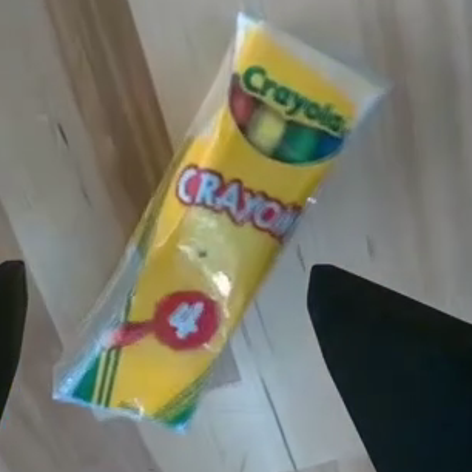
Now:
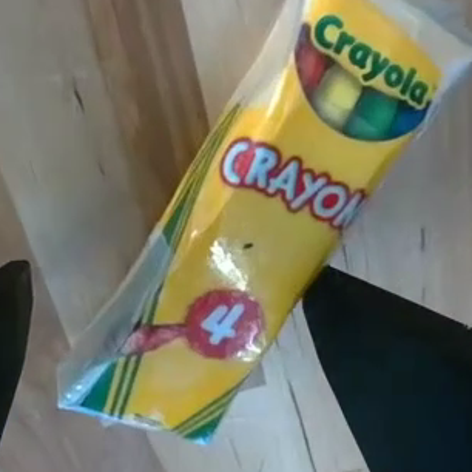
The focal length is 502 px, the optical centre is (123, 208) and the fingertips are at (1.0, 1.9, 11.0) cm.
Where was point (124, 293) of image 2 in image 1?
[107, 299]
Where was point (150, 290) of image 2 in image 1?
[124, 294]
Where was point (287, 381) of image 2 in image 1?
[260, 378]
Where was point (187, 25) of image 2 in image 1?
[150, 72]
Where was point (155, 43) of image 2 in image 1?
[123, 87]
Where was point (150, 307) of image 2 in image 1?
[125, 308]
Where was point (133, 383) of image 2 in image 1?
[115, 374]
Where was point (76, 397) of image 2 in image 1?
[67, 389]
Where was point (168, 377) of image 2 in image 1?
[144, 368]
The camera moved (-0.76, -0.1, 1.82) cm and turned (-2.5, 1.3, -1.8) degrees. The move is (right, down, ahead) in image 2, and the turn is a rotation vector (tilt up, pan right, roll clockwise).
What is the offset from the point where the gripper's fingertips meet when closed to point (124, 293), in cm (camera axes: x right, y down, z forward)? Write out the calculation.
Match in image 1: (107, 299)
Lens distortion: small
Corrected for the turn = (107, 299) rotated by (2.5, -1.3, 1.8) degrees = (93, 276)
Shift in x = 93 − 124 = -31 px
Pixels from centre = 93 − 123 = -30 px
Depth = (focal length × move right − pixels from centre × move ahead) ÷ shift = (502 × (-0.76) − (-30) × 1.82) ÷ (-31) = (-381.52 − (-54.6)) ÷ (-31) = -326.92 ÷ (-31) = 10.5 cm
Right of the camera = (x − centre x) × depth ÷ focal length = (124 − 123) × 10.5 ÷ 502 = 0.0 cm
Down from the camera = (y − centre y) × depth ÷ focal length = (293 − 208) × 10.5 ÷ 502 = 1.8 cm
Offset = (right, down, depth) − fingertips = (0.0, 1.8, 10.5) − (1.0, 1.9, 11.0) = (-1.0, -0.1, -0.5) cm
Between the fingers? yes
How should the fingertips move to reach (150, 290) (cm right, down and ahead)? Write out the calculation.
Match in image 1: (124, 294)
Lens distortion: small
Corrected for the turn = (124, 294) rotated by (2.5, -1.3, 1.8) degrees = (110, 271)
Shift in x = 110 − 150 = -40 px
Pixels from centre = 110 − 123 = -13 px
Depth = (focal length × move right − pixels from centre × move ahead) ÷ shift = (502 × (-0.76) − (-13) × 1.82) ÷ (-40) = (-381.52 − (-23.66)) ÷ (-40) = -357.86 ÷ (-40) = 8.9 cm
Right of the camera = (x − centre x) × depth ÷ focal length = (150 − 123) × 8.9 ÷ 502 = 0.5 cm
Down from the camera = (y − centre y) × depth ÷ focal length = (290 − 208) × 8.9 ÷ 502 = 1.5 cm
Offset = (right, down, depth) − fingertips = (0.5, 1.5, 8.9) − (1.0, 1.9, 11.0) = (-0.5, -0.4, -2.1) cm
Between the fingers? maybe
